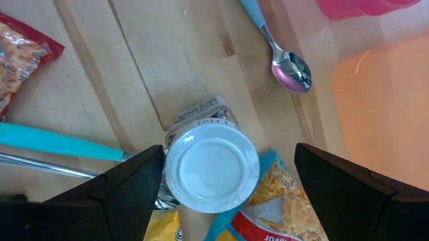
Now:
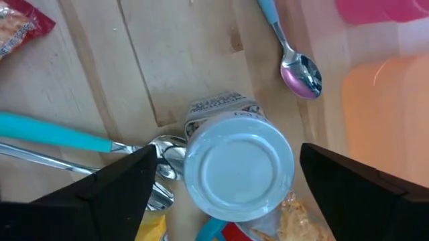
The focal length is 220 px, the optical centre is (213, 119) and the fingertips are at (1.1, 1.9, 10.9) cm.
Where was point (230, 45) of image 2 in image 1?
[223, 50]
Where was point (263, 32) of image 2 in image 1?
[252, 35]
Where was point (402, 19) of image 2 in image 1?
[375, 13]
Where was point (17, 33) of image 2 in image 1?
[33, 60]
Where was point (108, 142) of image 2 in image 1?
[119, 152]
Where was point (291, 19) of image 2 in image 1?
[277, 20]
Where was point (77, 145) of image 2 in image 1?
[93, 156]
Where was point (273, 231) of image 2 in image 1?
[278, 218]
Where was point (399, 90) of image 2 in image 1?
[380, 78]
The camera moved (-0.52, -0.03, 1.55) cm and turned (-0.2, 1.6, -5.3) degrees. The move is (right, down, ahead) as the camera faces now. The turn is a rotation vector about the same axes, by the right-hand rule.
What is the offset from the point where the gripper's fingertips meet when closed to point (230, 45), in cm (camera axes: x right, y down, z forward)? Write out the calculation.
In image 1: (223, 50)
Lens distortion: small
Corrected for the turn = (223, 50) rotated by (0.2, -1.6, 5.3) degrees = (223, 50)
Disparity in x = 223 − 230 = -7 px, too small to triangulate
Depth by eye ≈ 18.0 cm
Right of the camera = (x − centre x) × depth ÷ focal length = (230 − 213) × 18.0 ÷ 220 = 1.4 cm
Down from the camera = (y − centre y) × depth ÷ focal length = (45 − 119) × 18.0 ÷ 220 = -6.1 cm
Offset = (right, down, depth) − fingertips = (1.4, -6.1, 18.0) − (1.1, 1.9, 10.9) = (0.3, -8.0, 7.1) cm
Would the fingertips close on that exact spot? no
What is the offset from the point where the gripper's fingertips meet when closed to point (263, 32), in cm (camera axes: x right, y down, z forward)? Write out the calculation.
In image 1: (252, 35)
Lens distortion: small
Corrected for the turn = (252, 35) rotated by (0.2, -1.6, 5.3) degrees = (253, 38)
Disparity in x = 253 − 263 = -10 px
Pixels from centre = 253 − 213 = 40 px
Depth = (focal length × move right − pixels from centre × move ahead) ÷ disparity = (220 × (-0.52) − 40 × 1.55) ÷ (-10) = (-114.4 − 62) ÷ (-10) = -176.4 ÷ (-10) = 17.6 cm
Right of the camera = (x − centre x) × depth ÷ focal length = (263 − 213) × 17.6 ÷ 220 = 4.0 cm
Down from the camera = (y − centre y) × depth ÷ focal length = (32 − 119) × 17.6 ÷ 220 = -7.0 cm
Offset = (right, down, depth) − fingertips = (4.0, -7.0, 17.6) − (1.1, 1.9, 10.9) = (2.9, -8.9, 6.7) cm
Would the fingertips close on that exact spot? no
